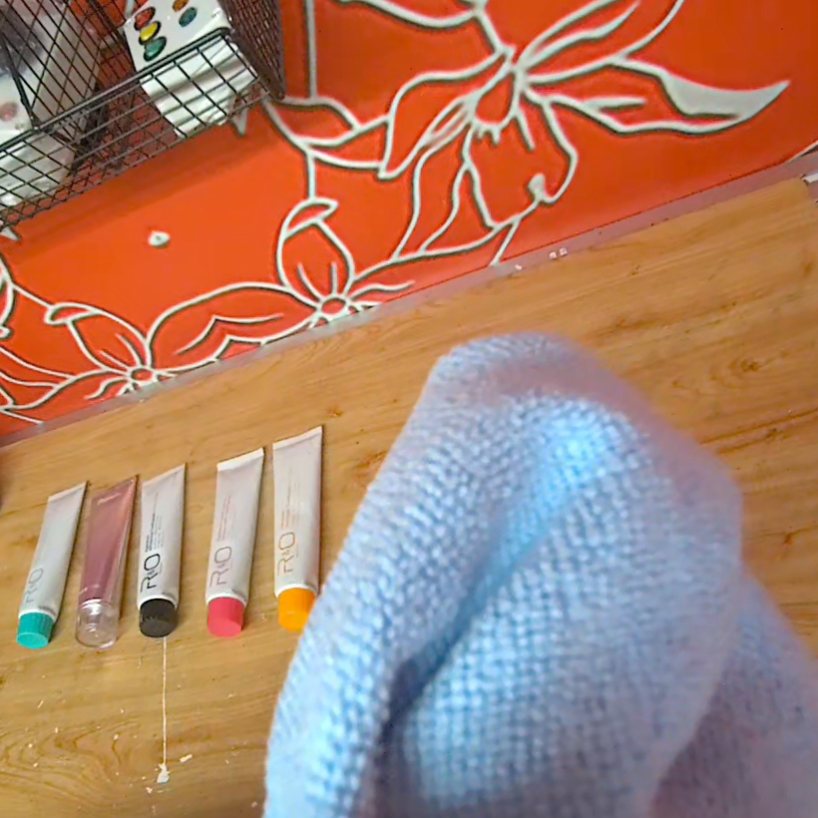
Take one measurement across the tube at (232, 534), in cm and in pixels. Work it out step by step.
Real size ~ 16.3 cm
Opposite edges: (221, 636), (241, 454)
Apparent size = sqrt((241 - 221)**2 + (636 - 454)**2) = 183 px
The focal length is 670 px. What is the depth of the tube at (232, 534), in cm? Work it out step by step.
Distance = focal length * real size / apparent size = 670 * 16.3 / 183 = 59.7 cm
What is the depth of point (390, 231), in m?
0.606
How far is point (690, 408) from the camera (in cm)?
47.1
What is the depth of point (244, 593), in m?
0.531
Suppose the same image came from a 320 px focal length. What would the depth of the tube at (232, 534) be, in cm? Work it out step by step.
Distance = focal length * real size / apparent size = 320 * 16.3 / 183 = 28.5 cm
